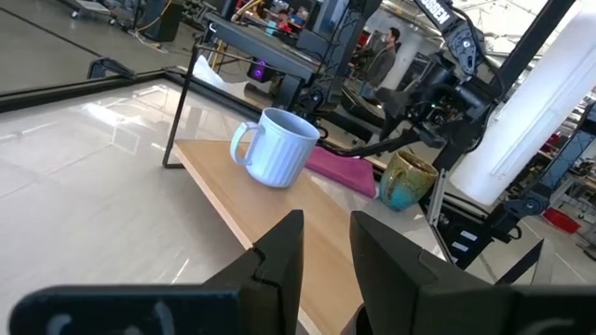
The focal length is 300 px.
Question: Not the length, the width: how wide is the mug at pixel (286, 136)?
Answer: Around 10.1 centimetres.

